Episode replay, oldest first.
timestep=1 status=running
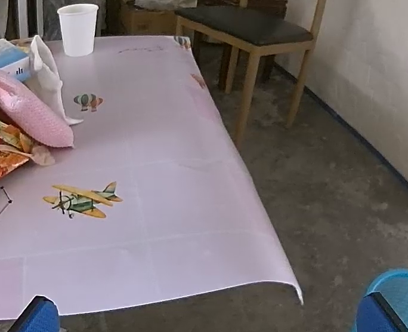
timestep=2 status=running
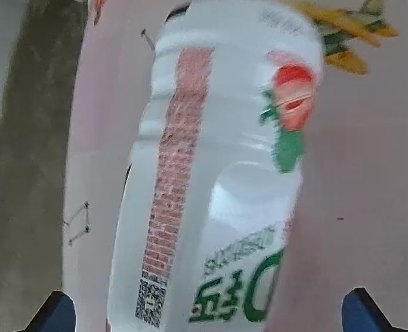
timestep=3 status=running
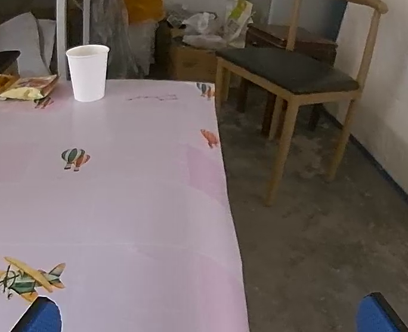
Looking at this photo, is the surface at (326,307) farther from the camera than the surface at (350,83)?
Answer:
No.
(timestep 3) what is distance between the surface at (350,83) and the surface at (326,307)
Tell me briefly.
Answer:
669 mm
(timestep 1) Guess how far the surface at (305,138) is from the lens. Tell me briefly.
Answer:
Somewhere near 1340 mm.
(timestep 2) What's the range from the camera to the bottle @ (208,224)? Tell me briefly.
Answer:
Estimated at 84 mm.
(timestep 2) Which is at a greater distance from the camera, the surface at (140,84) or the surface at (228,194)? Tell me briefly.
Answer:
The farther one is the surface at (140,84).
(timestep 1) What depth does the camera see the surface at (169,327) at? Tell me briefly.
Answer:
Approximately 675 mm.
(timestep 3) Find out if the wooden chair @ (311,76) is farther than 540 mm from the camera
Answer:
Yes.
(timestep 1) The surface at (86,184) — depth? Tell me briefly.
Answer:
Its depth is about 311 mm.
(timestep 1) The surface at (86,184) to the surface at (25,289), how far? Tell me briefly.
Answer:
approx 116 mm
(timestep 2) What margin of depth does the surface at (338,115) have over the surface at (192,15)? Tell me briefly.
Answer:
Estimated 32 mm.
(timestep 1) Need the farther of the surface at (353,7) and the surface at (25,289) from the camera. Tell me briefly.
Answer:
The surface at (353,7) sits farther back.
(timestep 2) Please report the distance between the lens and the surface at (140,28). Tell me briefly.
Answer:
206 mm from the camera.
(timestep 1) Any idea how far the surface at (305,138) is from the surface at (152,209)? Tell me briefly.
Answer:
Approximately 1135 mm.
